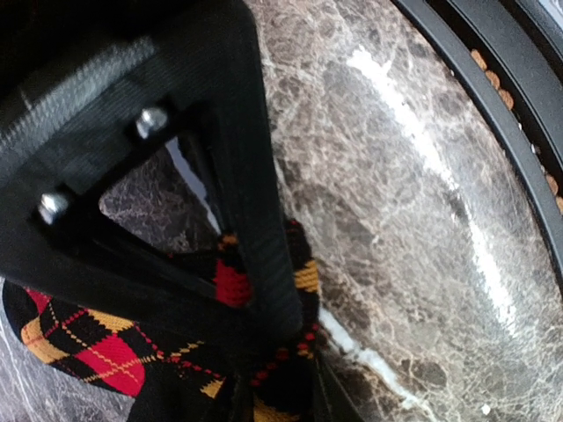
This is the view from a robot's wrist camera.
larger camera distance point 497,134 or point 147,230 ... Point 147,230
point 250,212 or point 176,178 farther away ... Point 176,178
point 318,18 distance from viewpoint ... 3.7 inches
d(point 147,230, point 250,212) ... 2.7 inches
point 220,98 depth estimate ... 1.9 inches
